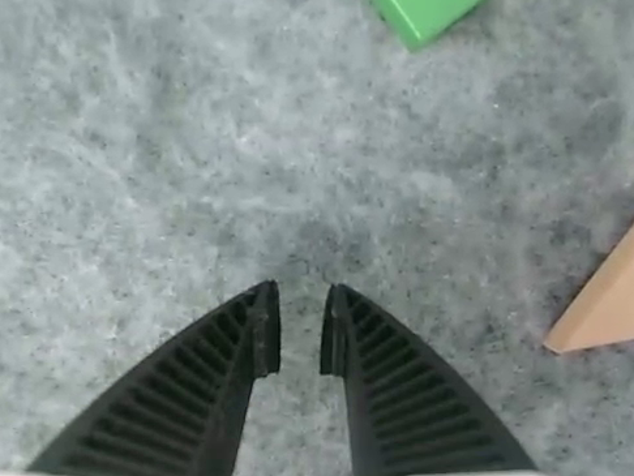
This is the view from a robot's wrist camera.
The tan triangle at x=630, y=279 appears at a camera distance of 14 cm.
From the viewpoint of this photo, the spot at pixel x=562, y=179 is 14 cm away.
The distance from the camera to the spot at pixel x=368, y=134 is 13 cm.
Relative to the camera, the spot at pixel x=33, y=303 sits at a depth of 13 cm.
